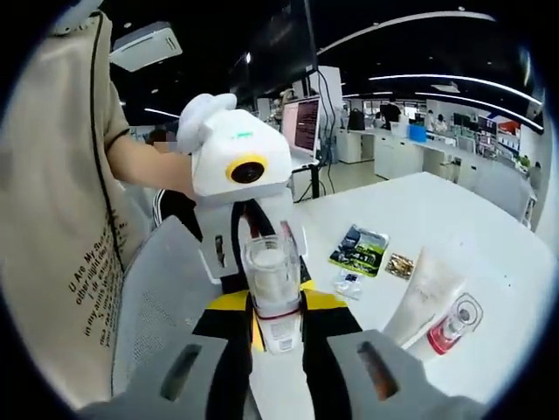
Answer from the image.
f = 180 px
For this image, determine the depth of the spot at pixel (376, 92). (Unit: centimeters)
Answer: It's roughly 392.7 cm from the lens.
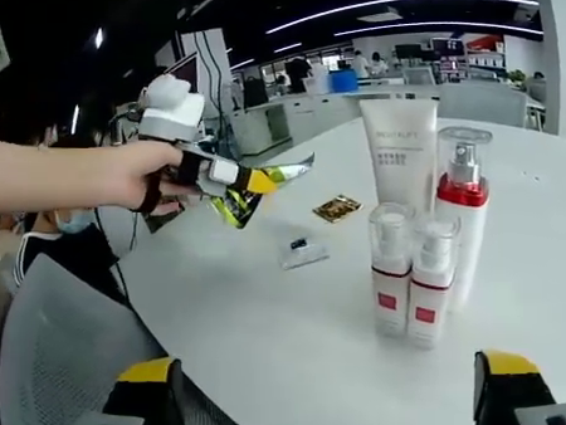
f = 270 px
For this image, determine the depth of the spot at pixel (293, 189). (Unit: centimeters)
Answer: It's roughly 54.9 cm from the lens.
